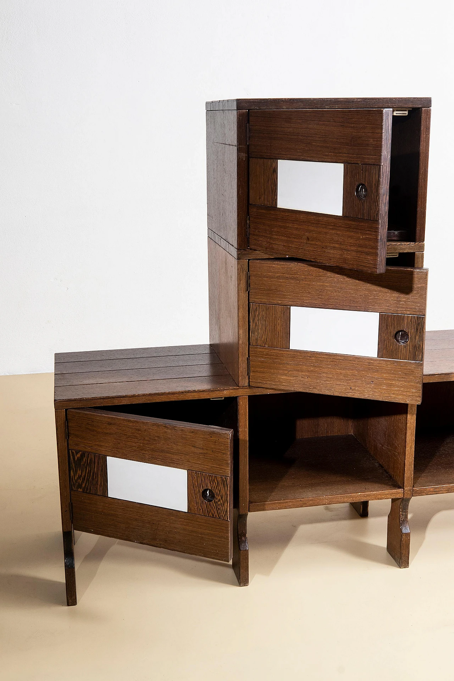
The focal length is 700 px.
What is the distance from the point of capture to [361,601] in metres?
1.89

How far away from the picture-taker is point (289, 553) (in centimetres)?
212

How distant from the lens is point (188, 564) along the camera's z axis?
81.8 inches

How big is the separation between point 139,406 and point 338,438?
700 mm

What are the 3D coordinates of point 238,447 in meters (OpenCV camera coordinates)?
(0.03, 0.29, 1.92)

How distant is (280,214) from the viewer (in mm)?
1760

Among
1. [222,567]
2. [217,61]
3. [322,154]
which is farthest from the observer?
[217,61]

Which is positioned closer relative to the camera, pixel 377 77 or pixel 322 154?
pixel 322 154

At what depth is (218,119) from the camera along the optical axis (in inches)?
77.8

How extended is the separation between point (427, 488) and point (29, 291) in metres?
2.55

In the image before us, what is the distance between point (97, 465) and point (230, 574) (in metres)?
0.53

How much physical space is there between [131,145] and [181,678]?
2.82 metres

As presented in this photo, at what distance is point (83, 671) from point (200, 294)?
262 centimetres

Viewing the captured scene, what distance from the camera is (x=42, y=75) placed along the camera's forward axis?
11.7 feet

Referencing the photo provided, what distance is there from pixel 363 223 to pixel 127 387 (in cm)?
76

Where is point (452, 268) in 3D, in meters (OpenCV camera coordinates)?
(1.36, -0.43, 4.24)

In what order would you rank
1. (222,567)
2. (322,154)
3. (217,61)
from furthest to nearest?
(217,61)
(222,567)
(322,154)

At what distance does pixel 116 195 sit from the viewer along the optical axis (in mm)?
3791

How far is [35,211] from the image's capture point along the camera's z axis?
374 centimetres

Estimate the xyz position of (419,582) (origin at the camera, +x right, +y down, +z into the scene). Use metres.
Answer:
(0.54, 0.68, 1.97)

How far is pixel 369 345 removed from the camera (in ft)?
5.97

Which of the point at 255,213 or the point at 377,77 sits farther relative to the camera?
the point at 377,77

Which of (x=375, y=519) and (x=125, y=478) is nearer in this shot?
(x=125, y=478)
